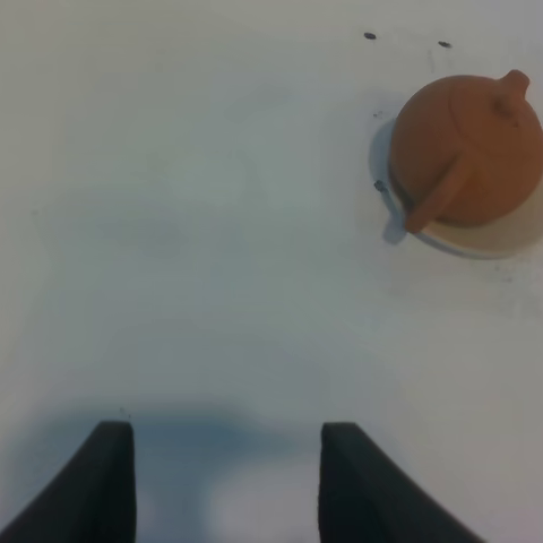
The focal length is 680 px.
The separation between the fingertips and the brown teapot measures 10.9 inches.
